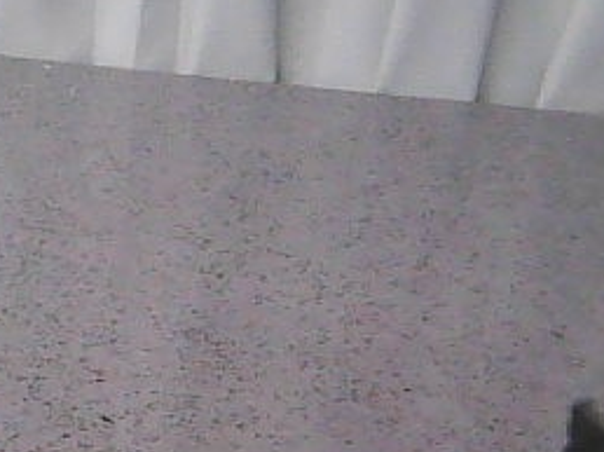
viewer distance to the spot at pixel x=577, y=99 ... 0.80 metres.
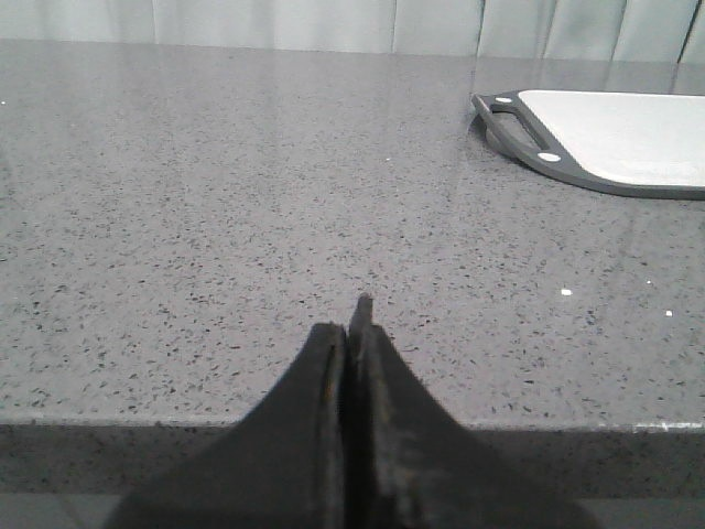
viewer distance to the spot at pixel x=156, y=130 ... 0.43 metres.
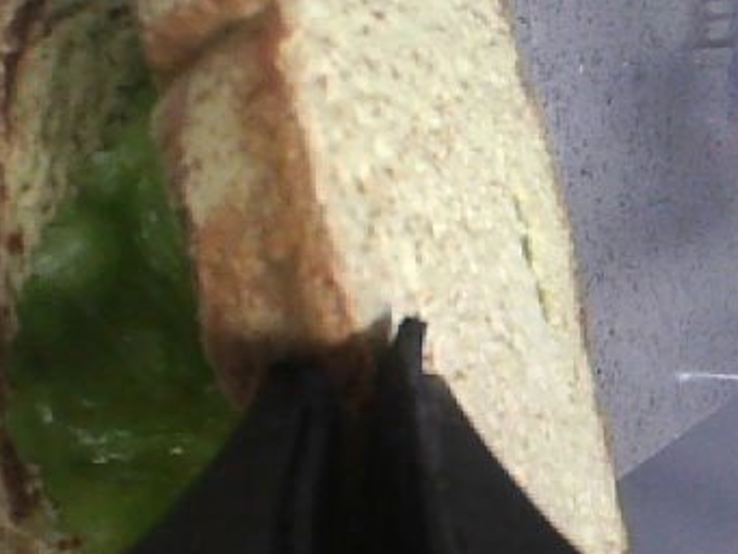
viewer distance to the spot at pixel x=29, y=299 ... 0.16 metres.
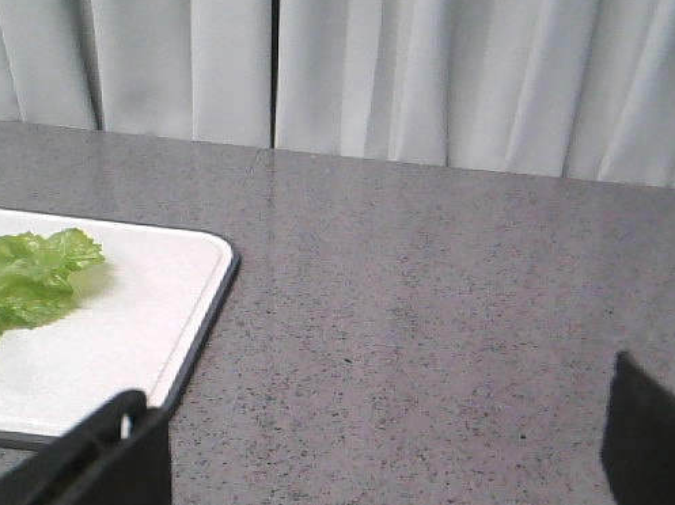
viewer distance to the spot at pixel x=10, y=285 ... 0.48 metres.
